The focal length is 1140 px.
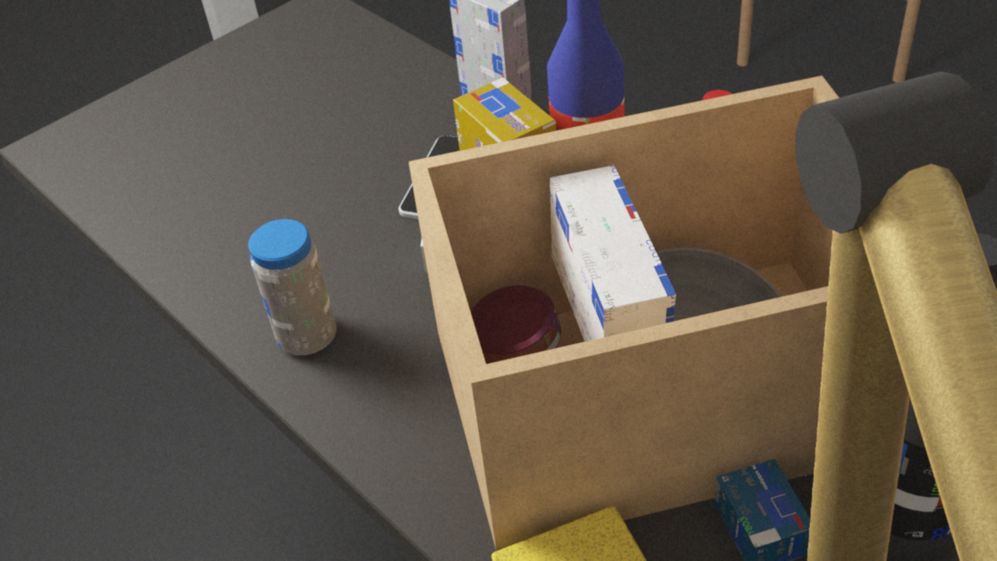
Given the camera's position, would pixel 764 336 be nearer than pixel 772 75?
Yes

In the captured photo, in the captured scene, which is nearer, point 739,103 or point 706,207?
point 739,103

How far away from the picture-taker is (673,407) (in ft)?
2.894

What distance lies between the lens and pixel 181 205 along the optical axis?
1.321 metres

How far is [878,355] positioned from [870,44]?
2561 millimetres

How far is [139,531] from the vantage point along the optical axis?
2.050 meters

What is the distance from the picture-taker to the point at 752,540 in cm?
90.6

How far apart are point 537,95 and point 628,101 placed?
0.229m

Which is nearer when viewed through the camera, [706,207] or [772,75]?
[706,207]

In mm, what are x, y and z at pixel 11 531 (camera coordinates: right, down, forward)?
(-881, 454, 2071)

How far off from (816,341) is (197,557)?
143.7 cm

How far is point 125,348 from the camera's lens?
237.4 cm

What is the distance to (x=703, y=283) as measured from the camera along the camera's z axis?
1.086 meters

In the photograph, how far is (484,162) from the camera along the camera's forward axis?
39.10 inches

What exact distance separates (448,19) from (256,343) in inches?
85.13

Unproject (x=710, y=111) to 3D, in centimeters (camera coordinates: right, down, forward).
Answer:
(18.8, -14.9, 101.2)

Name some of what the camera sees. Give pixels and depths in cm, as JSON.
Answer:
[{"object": "jar", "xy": [292, 287], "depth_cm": 106.6}, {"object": "can", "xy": [516, 322], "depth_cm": 104.0}]

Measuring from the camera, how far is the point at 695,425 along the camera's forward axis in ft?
2.968
